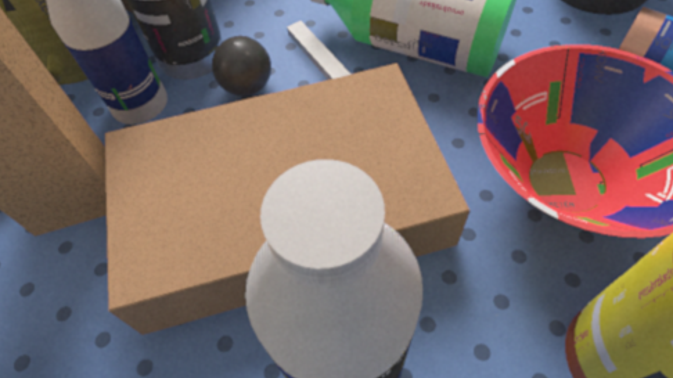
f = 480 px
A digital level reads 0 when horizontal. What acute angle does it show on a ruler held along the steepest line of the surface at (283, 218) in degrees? about 0 deg
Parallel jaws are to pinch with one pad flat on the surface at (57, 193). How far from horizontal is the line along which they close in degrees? about 0 deg
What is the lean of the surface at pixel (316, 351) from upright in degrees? about 26 deg
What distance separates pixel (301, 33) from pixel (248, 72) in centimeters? about 7.6 centimetres
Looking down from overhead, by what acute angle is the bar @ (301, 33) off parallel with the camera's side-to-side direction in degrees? about 58 deg
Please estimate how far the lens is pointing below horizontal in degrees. about 58 deg
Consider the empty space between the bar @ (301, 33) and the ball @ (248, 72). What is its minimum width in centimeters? about 3.4 centimetres
